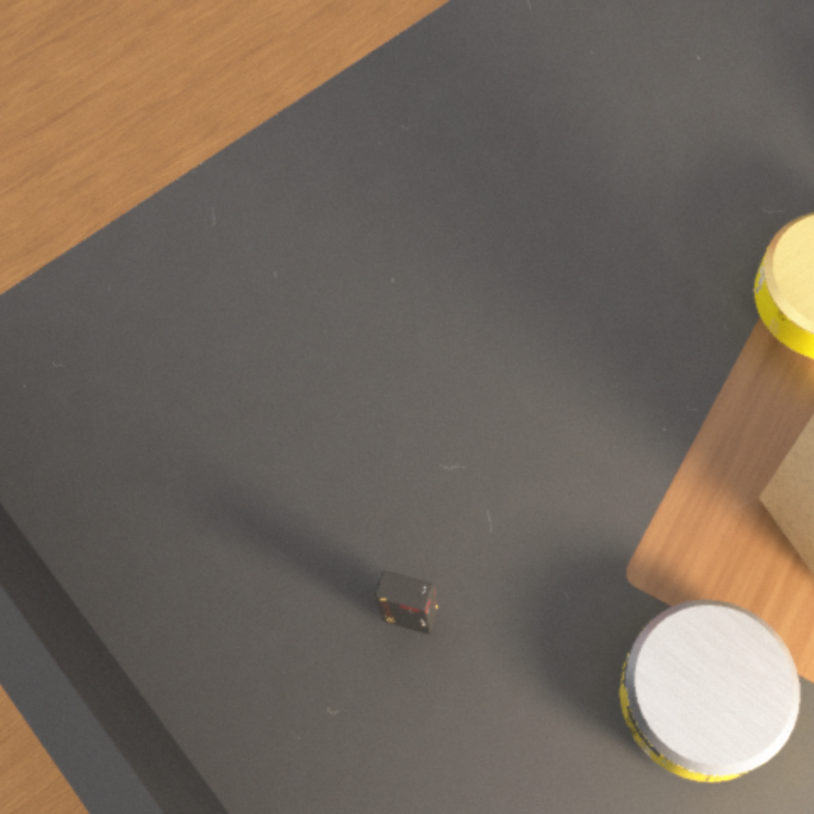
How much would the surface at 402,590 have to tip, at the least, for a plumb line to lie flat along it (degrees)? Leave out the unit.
90
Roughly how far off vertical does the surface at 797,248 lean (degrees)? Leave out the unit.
90
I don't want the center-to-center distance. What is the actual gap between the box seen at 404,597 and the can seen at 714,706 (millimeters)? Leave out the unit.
101
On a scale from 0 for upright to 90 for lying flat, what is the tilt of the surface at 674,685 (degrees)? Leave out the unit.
90
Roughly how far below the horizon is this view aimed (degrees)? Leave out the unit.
66
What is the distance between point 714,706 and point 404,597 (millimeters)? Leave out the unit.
159
